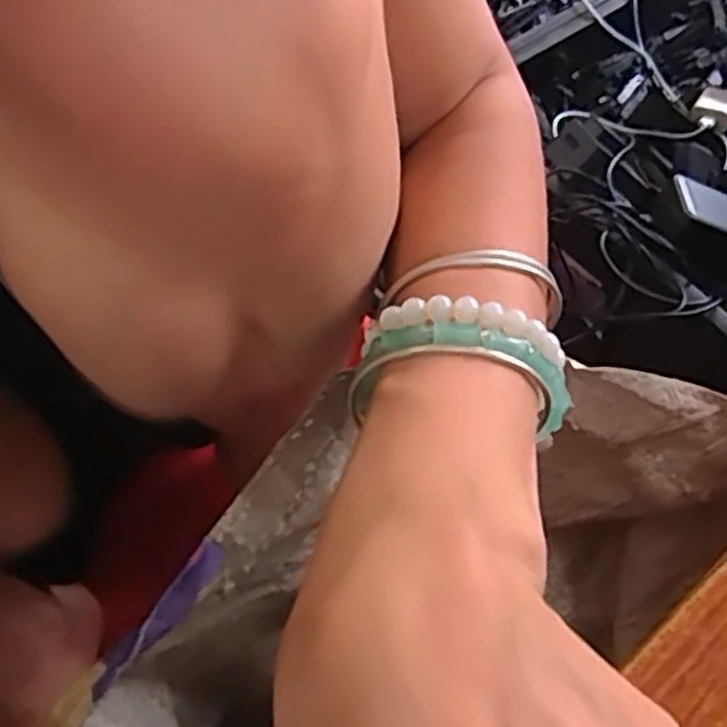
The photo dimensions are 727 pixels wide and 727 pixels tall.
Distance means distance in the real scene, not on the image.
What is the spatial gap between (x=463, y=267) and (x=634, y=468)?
0.136m

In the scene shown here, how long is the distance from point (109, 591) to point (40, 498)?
0.354 ft

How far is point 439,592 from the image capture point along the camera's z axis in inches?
6.45

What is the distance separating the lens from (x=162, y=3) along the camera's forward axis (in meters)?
0.140

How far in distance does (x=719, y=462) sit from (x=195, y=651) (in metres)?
0.223

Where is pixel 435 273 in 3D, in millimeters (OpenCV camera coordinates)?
(23, -28, 244)

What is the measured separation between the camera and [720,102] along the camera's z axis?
784 mm

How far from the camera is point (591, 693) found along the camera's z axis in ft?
0.512

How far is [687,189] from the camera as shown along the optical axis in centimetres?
63.2

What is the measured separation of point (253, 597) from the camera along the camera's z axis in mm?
289

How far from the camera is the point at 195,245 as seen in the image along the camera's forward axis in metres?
0.181

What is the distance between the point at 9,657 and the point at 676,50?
0.841 m

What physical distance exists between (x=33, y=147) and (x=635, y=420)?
22.6 centimetres

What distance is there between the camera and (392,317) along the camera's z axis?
22.5cm

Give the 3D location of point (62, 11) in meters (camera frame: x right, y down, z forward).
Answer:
(-0.050, -0.060, 0.138)

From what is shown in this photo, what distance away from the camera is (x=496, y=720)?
0.147 m

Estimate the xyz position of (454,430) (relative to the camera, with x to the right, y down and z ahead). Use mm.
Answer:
(23, 16, 196)
